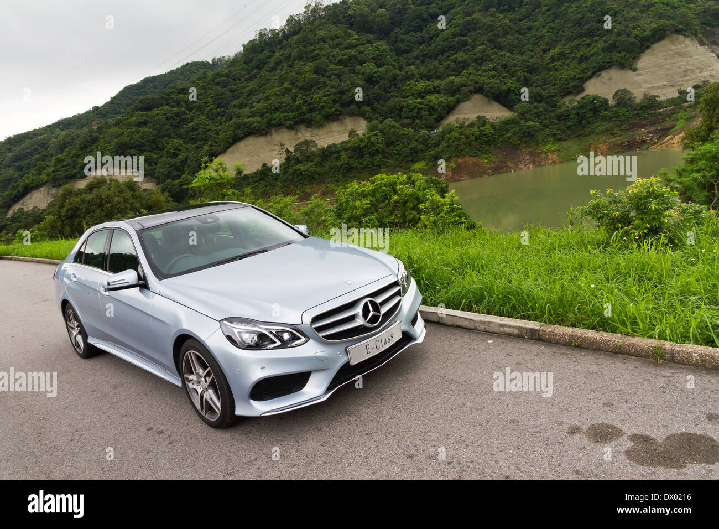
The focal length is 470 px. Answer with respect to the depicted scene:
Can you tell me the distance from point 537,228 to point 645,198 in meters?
1.71

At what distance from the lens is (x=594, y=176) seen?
4575 centimetres

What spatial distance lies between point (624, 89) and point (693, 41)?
1580cm

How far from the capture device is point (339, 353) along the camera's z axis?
3.34 meters

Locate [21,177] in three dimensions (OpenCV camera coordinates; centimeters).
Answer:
(-4871, -1257, 6825)

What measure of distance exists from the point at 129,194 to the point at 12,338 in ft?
121

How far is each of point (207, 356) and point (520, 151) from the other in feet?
248

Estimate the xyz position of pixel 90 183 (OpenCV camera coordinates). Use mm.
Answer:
(-24458, -7330, 43094)

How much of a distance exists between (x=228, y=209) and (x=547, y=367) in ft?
11.6

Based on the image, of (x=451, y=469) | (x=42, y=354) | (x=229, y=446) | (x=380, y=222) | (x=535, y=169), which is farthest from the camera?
(x=535, y=169)

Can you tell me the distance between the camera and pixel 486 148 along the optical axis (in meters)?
71.4

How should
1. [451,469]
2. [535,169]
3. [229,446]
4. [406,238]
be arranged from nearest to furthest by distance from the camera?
[451,469] < [229,446] < [406,238] < [535,169]

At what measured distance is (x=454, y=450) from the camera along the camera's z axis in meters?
2.91

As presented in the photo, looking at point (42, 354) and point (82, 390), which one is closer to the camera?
point (82, 390)

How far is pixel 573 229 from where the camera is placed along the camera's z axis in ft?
22.2

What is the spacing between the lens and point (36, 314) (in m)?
8.39

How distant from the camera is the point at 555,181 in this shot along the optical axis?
47.7m

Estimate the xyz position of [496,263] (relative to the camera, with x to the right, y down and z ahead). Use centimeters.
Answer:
(173, -1, 597)

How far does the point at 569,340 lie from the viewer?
167 inches

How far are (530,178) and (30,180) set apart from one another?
66.7 metres

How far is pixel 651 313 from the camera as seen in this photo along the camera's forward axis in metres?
4.05

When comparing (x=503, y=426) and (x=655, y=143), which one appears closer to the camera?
(x=503, y=426)

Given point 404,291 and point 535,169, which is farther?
point 535,169
